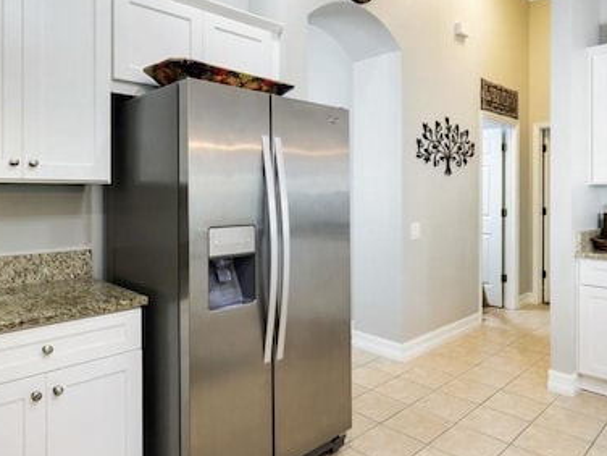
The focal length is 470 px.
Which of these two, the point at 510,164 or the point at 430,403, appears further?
the point at 510,164

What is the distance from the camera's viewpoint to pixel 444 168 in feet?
13.3

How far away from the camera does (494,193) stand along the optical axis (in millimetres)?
5112

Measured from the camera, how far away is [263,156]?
1.98 meters

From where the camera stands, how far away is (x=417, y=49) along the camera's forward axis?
12.1ft

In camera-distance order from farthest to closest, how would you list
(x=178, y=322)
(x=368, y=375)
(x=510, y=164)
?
(x=510, y=164)
(x=368, y=375)
(x=178, y=322)

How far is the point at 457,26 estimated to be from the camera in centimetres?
400

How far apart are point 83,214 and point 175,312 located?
0.88 meters

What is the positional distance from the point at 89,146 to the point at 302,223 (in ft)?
3.31

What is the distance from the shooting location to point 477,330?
14.6 ft

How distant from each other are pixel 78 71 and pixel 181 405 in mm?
1461

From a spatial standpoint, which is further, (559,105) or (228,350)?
(559,105)

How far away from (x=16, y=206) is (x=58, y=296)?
535 mm

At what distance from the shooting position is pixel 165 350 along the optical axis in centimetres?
194

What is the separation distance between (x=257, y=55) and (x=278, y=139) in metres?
0.93

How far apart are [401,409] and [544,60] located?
13.5 ft

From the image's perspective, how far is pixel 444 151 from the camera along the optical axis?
402 cm

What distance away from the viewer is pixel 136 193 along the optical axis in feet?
6.88

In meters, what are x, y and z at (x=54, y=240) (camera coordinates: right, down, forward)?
(-1.20, 0.05, 2.29)

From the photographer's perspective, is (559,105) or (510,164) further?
(510,164)

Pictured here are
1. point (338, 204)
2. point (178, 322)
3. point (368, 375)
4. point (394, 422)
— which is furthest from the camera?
point (368, 375)

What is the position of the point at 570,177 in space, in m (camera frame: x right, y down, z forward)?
(1.76, -0.34, 3.02)

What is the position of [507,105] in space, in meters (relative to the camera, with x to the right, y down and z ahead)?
(2.11, -1.26, 4.70)
